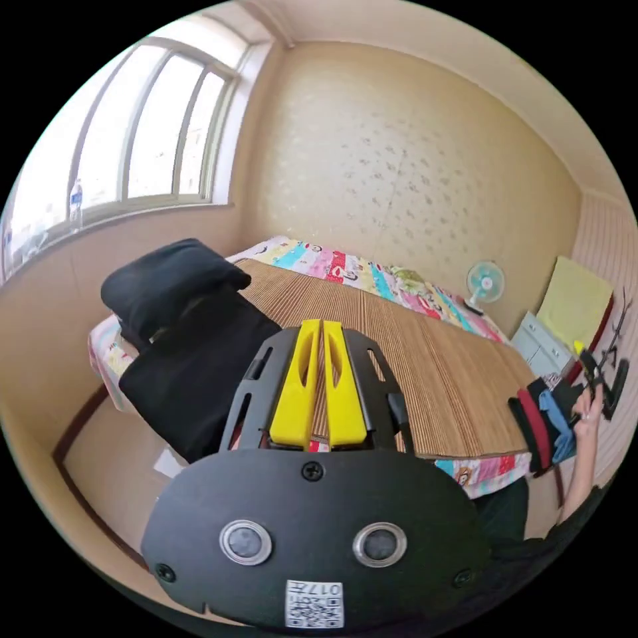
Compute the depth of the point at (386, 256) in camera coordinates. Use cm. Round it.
approx. 178 centimeters
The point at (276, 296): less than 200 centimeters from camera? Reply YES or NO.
YES
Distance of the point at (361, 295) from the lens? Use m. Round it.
approx. 1.11 meters
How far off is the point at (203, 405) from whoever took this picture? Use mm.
approx. 296 millimeters
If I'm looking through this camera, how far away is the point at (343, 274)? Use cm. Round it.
approx. 133 centimeters
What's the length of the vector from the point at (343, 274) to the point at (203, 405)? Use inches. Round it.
approx. 48 inches
